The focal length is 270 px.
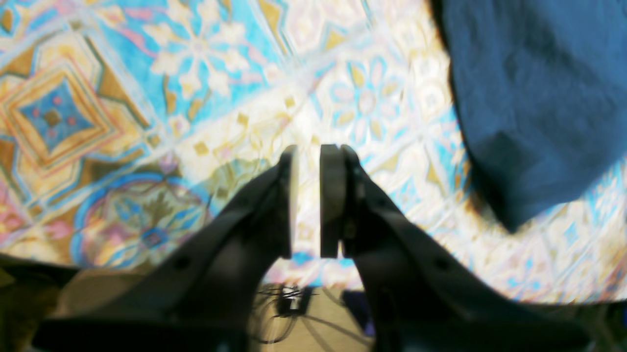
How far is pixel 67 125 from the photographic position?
15.0 cm

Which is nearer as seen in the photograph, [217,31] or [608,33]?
[217,31]

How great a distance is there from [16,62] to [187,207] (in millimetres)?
119

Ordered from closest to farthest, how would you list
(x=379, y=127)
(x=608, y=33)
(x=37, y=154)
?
(x=37, y=154) → (x=379, y=127) → (x=608, y=33)

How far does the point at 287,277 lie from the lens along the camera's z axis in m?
0.20

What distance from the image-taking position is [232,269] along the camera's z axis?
2.81 inches

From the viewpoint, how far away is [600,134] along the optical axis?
27.5cm

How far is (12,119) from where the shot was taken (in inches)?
5.63

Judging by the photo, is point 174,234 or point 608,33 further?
point 608,33

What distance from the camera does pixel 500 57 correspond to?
0.801 ft

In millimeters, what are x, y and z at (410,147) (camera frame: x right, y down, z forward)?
(78, -26, 226)

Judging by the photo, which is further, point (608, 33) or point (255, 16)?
point (608, 33)

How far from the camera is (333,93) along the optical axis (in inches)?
7.77

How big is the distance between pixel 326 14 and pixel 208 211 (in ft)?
0.53

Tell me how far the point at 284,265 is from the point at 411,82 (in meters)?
0.18

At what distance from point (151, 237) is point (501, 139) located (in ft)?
1.00

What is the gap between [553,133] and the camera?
0.27 m

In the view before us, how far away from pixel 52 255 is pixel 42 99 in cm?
9.0

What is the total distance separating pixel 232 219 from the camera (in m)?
0.08

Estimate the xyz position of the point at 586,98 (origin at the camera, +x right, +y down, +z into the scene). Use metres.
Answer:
(0.278, -0.083, 0.271)

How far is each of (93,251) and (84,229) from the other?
14 mm

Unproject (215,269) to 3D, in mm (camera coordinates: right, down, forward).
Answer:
(-25, 22, 64)

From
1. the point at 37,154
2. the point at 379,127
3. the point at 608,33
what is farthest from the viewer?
the point at 608,33
